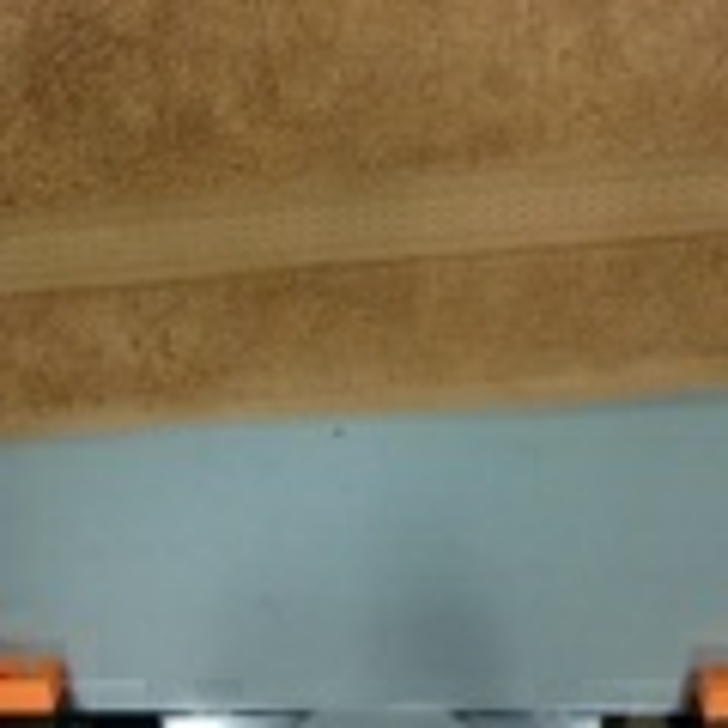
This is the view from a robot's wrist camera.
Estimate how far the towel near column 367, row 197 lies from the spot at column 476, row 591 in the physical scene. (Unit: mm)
About 165 millimeters
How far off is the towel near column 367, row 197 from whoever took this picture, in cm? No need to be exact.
About 30 centimeters
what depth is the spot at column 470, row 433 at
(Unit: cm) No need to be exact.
About 34 centimeters
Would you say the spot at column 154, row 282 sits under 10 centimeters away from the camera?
No
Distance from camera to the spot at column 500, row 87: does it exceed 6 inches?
Yes
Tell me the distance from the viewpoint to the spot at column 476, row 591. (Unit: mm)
About 371 millimeters
